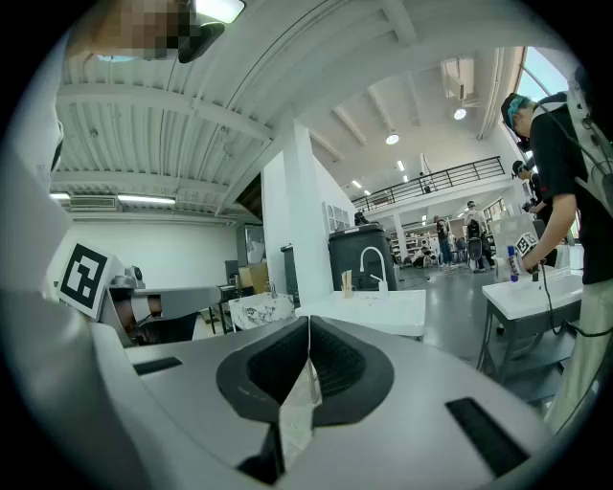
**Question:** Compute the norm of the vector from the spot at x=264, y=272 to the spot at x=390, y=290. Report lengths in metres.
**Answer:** 1.62 metres

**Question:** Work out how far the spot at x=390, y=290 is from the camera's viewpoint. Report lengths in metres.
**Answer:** 1.11 metres

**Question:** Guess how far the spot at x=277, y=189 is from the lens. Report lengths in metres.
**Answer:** 2.20 metres

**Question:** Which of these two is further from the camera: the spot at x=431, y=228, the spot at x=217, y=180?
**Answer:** The spot at x=431, y=228

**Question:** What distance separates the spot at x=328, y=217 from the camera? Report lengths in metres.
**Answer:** 2.65 metres

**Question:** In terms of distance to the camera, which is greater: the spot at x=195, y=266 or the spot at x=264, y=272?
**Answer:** The spot at x=195, y=266

